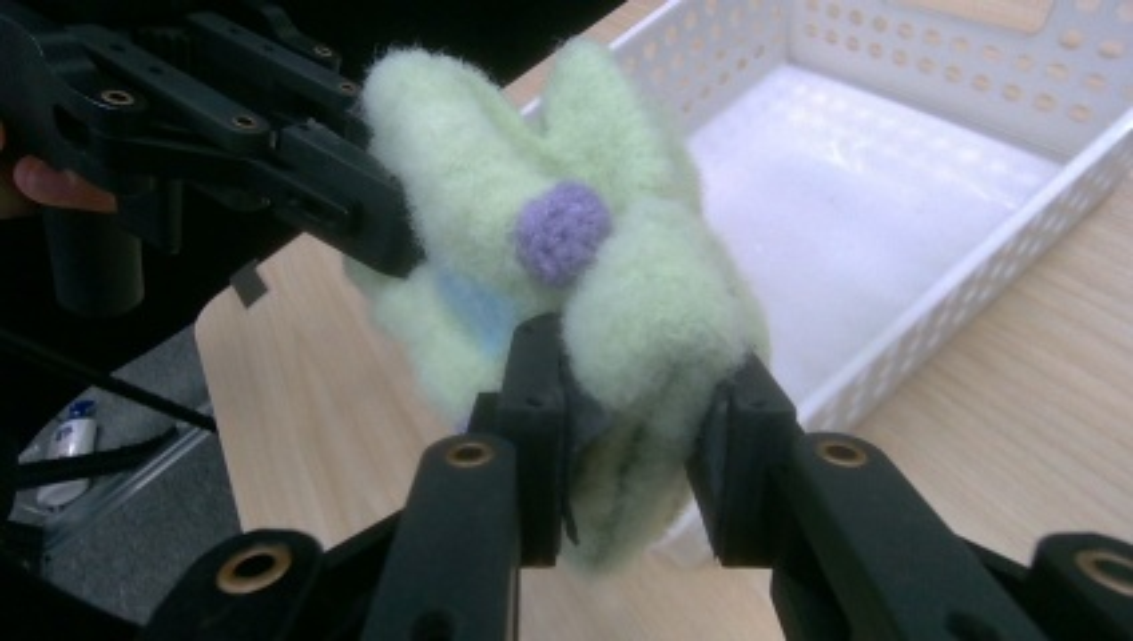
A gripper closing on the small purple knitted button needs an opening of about fifteen millimetres.
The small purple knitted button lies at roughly eighty-four millimetres from the camera.
